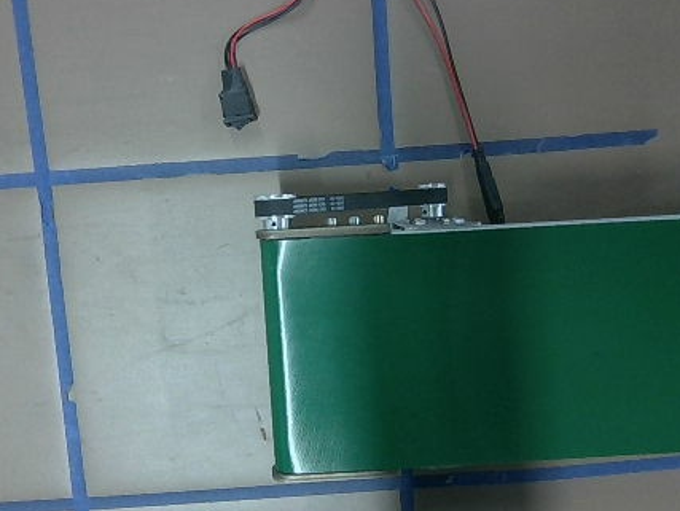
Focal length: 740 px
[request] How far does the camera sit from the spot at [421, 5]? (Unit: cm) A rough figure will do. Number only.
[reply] 50
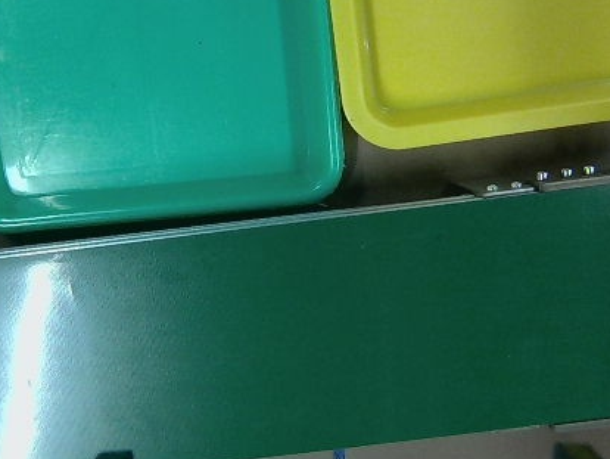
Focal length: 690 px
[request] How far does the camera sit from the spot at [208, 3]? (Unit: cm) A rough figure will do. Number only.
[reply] 45
